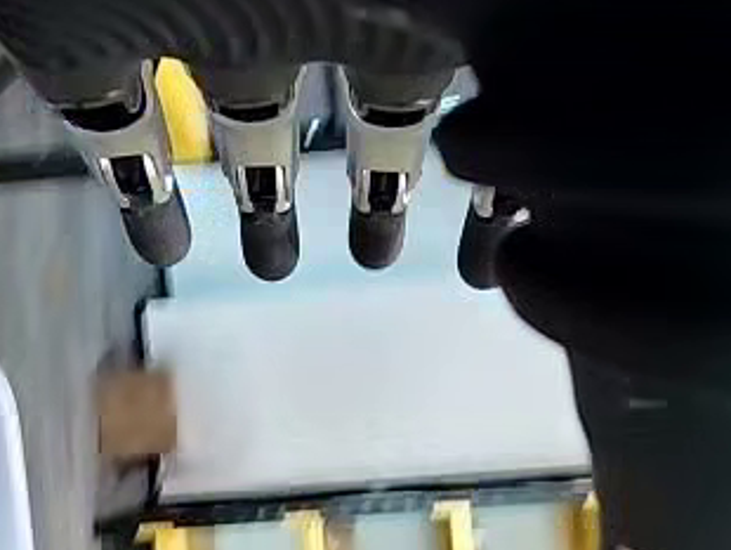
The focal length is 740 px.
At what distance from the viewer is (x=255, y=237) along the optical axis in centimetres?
19.6

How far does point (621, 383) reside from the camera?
0.061 meters

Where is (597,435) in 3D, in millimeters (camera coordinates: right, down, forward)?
(21, 14, 66)

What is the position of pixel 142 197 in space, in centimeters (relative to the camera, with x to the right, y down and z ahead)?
(-4.8, -1.6, 16.2)

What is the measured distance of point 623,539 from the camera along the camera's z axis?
0.065m

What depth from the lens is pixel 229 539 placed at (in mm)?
1557

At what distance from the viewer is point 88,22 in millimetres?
84

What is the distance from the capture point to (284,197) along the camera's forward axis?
178 millimetres

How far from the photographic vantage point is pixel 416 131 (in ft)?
0.502

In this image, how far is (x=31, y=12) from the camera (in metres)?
0.084

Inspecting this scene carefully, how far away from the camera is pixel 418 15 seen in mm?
70

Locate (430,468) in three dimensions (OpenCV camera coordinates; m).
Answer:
(0.150, 0.439, 1.645)

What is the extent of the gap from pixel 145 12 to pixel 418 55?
0.099ft

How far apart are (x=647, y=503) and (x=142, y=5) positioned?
0.068 meters
